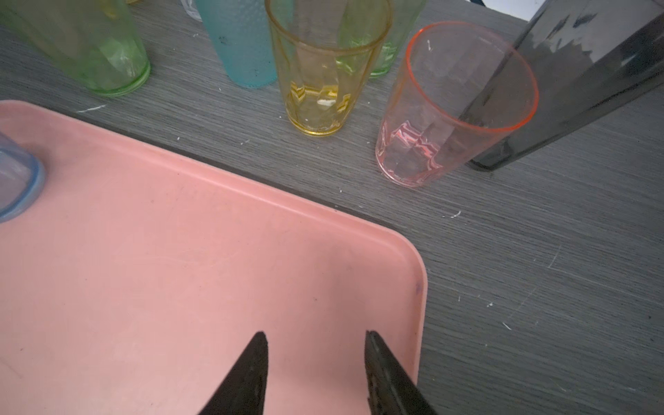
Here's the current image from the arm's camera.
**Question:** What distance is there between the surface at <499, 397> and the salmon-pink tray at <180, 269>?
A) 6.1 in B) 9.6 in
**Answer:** B

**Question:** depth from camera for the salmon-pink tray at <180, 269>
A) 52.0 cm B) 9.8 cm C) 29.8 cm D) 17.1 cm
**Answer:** D

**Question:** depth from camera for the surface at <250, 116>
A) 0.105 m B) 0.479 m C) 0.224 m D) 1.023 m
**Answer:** C

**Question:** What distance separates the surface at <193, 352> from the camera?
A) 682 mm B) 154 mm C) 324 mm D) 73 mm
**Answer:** B

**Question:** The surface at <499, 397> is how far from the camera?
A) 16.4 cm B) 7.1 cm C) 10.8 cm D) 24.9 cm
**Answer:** A

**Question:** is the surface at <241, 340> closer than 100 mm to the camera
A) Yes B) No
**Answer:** B

